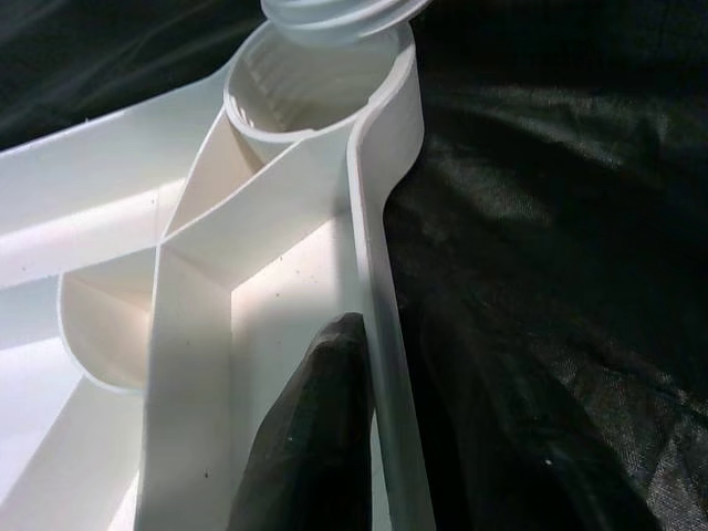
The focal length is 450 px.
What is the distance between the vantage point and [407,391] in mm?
91

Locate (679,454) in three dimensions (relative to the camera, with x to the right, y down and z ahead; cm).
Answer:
(6.8, 4.0, 9.5)

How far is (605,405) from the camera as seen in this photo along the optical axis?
10.3 centimetres

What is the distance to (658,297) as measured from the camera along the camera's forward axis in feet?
0.363

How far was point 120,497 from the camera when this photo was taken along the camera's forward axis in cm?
13.2

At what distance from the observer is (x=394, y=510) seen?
0.076m

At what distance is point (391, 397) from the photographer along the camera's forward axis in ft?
0.272

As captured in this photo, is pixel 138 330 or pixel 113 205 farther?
pixel 113 205

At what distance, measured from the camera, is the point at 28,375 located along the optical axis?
0.177m

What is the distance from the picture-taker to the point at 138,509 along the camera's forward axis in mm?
99

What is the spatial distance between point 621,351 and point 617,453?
0.023 meters

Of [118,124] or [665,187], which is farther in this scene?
[118,124]

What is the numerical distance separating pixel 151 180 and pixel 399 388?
0.547 feet

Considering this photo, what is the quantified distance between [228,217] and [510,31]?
0.389 ft

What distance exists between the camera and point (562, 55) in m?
0.150

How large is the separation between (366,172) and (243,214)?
0.139 ft

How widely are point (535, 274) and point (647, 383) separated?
0.036 m

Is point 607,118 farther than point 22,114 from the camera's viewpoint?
No

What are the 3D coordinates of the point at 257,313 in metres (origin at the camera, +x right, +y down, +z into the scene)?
(-0.034, 0.016, 0.153)

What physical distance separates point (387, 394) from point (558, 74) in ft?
0.407

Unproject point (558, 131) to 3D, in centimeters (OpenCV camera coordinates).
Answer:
(6.2, -4.2, 13.8)
